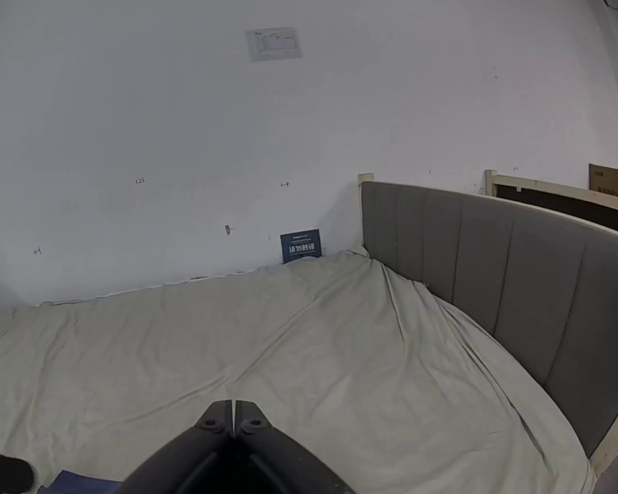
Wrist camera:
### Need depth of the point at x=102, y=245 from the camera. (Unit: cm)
The point at x=102, y=245 is at a depth of 107.8 cm.

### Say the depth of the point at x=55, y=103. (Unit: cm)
Along the camera's viewing axis, the point at x=55, y=103 is 86.8 cm out.

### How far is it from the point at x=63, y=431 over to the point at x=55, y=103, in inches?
The direct distance between the point at x=63, y=431 and the point at x=55, y=103 works out to 52.6 in.

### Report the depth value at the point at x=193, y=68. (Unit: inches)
The z-distance from the camera to the point at x=193, y=68 is 40.2 in.

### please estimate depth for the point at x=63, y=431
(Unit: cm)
The distance between the lens and the point at x=63, y=431 is 33.6 cm.

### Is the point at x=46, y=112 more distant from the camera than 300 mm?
Yes.

